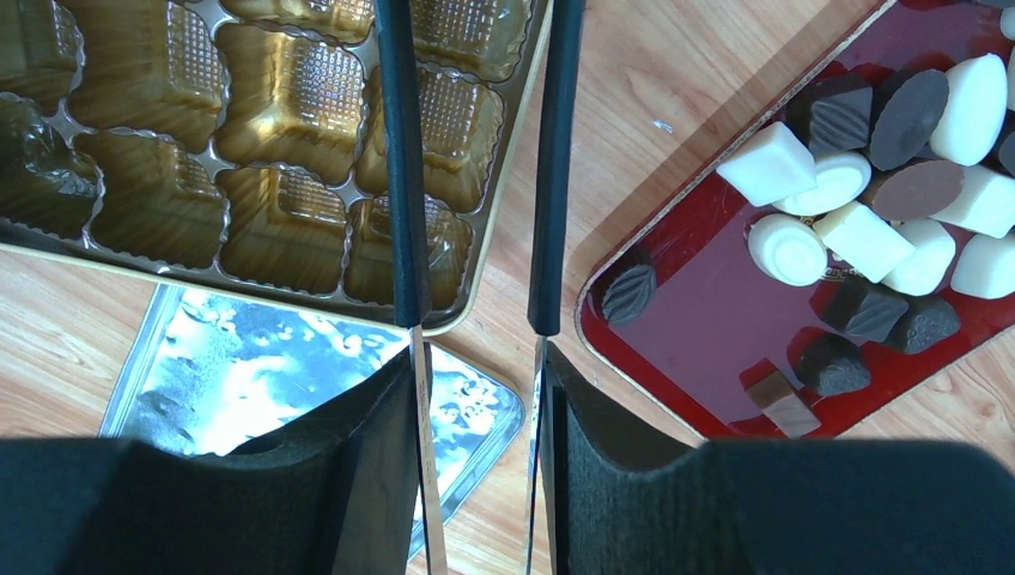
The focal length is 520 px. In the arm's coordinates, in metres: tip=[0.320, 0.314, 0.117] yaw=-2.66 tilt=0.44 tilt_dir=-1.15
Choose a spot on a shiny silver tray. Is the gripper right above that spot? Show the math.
Shiny silver tray: pixel (237, 362)
Where the gripper would land: (483, 296)
Gap right in the image ≈ -0.126 m
Gap up in the image ≈ -0.064 m
Image right, in the arm's axes = (cos(yaw), sin(yaw)) = (cos(-2.66), sin(-2.66)) = (-0.886, -0.463)
Image up, in the arm's axes = (-sin(yaw), cos(yaw)) = (0.463, -0.886)
Move = gap right * image right + gap up * image up = -0.126 * (-0.886, -0.463) + (-0.064) * (0.463, -0.886) = (0.082, 0.115) m
New position = tip + move = (0.320, 0.314) + (0.082, 0.115) = (0.402, 0.429) m
Distance to move = sqrt(0.082^2 + 0.115^2) = 0.141 m
Lined up (within 0.02 m)? 0.141 >= 0.02, so no
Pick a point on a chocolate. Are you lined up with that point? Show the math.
Chocolate: pixel (911, 96)
Where the gripper would land: (483, 296)
Gap right in the image ≈ 0.159 m
Gap up in the image ≈ 0.065 m
Image right, in the arm's axes = (cos(yaw), sin(yaw)) = (cos(-2.66), sin(-2.66)) = (-0.886, -0.463)
Image up, in the arm's axes = (-sin(yaw), cos(yaw)) = (0.463, -0.886)
Move = gap right * image right + gap up * image up = 0.159 * (-0.886, -0.463) + 0.065 * (0.463, -0.886) = (-0.111, -0.131) m
New position = tip + move = (0.320, 0.314) + (-0.111, -0.131) = (0.209, 0.183) m
Distance to move = sqrt((-0.111)^2 + (-0.131)^2) = 0.172 m
Lined up (within 0.02 m)? 0.172 >= 0.02, so no
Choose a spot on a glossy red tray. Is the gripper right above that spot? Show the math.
Glossy red tray: pixel (724, 328)
Where the gripper would land: (483, 296)
Gap right in the image ≈ 0.119 m
Gap up in the image ≈ -0.048 m
Image right, in the arm's axes = (cos(yaw), sin(yaw)) = (cos(-2.66), sin(-2.66)) = (-0.886, -0.463)
Image up, in the arm's axes = (-sin(yaw), cos(yaw)) = (0.463, -0.886)
Move = gap right * image right + gap up * image up = 0.119 * (-0.886, -0.463) + (-0.048) * (0.463, -0.886) = (-0.128, -0.013) m
New position = tip + move = (0.320, 0.314) + (-0.128, -0.013) = (0.192, 0.301) m
Distance to move = sqrt((-0.128)^2 + (-0.013)^2) = 0.129 m
Lined up (within 0.02 m)? 0.129 >= 0.02, so no
